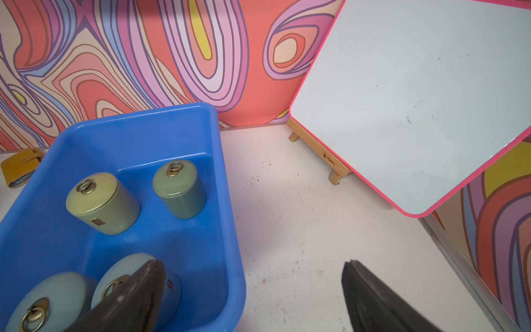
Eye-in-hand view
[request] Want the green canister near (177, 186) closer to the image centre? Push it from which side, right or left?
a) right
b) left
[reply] b
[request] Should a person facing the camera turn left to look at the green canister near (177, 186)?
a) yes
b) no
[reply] b
